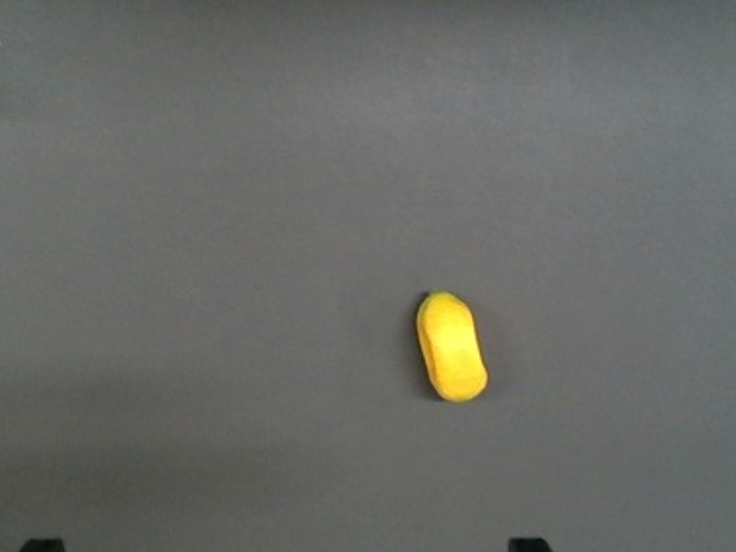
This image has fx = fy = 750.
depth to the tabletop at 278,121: 0.572 m.
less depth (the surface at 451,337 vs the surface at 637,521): The surface at 451,337.
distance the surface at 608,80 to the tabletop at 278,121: 0.257 m.
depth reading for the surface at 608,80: 0.592 m.
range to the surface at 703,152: 0.608 m.
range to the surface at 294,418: 0.606 m.
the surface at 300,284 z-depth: 0.591 m.
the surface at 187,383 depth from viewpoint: 0.593 m.
